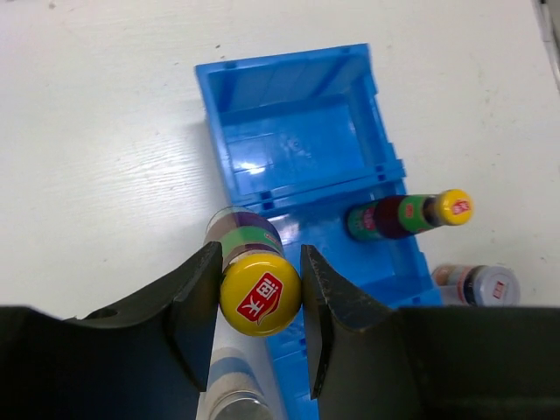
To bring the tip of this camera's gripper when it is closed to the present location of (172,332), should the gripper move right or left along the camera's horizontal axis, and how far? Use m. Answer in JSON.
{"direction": "left", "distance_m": 0.018}

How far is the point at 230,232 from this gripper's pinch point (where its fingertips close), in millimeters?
48

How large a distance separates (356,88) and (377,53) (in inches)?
4.03

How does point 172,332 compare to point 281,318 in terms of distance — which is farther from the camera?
point 281,318

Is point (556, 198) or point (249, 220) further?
point (556, 198)

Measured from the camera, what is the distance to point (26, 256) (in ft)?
1.274

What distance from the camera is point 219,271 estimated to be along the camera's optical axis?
13.8 centimetres

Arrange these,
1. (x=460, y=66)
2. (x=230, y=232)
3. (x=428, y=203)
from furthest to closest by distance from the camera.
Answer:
(x=460, y=66)
(x=428, y=203)
(x=230, y=232)

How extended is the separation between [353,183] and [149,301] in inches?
12.43

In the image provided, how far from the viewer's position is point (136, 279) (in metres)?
0.413

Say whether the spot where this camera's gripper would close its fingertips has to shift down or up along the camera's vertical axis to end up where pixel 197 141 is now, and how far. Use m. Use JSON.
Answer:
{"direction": "up", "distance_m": 0.111}

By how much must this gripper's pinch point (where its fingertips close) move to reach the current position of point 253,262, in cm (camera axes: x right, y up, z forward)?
(-0.2, -0.2, -1.9)

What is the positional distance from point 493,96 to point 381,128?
27.0 cm

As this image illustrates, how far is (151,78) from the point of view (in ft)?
1.453

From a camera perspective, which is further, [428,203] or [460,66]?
[460,66]

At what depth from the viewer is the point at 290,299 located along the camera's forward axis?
0.437ft

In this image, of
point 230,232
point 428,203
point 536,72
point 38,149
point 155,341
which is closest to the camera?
point 155,341

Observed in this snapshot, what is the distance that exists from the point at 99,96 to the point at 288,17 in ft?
0.943

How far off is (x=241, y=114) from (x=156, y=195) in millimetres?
156

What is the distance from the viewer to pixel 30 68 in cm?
41.0

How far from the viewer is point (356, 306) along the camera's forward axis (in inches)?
3.13

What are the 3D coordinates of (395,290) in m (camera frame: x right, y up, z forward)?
(0.148, -0.094, 0.414)

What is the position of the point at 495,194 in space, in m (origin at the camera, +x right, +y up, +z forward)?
(0.361, 0.030, 0.552)

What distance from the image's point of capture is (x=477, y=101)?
22.17 inches

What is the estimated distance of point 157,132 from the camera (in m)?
0.437

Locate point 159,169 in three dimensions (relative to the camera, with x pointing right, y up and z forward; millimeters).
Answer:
(-144, 56, 433)
